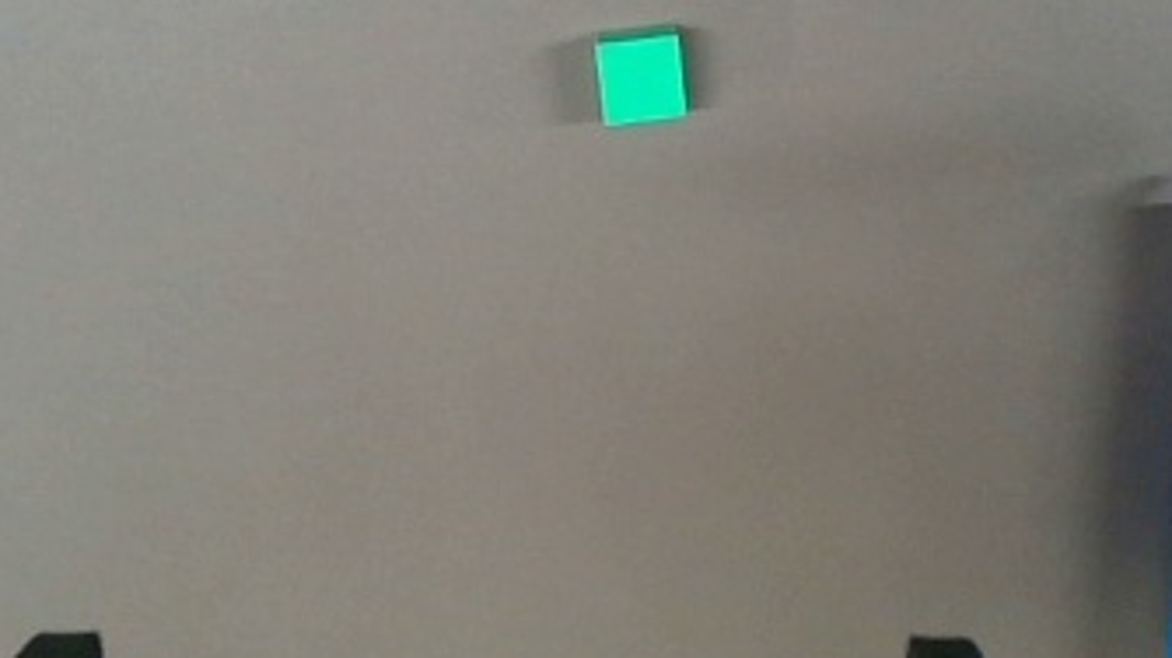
Operator: I want to know how far the green cube is from the camera.
1. 85 cm 2. 39 cm 3. 27 cm 4. 58 cm
Robot: 4.
Operator: How wide does the hand have to open to take the green cube?
1. 6 cm 2. 4 cm 3. 2 cm 4. 11 cm
Robot: 2.
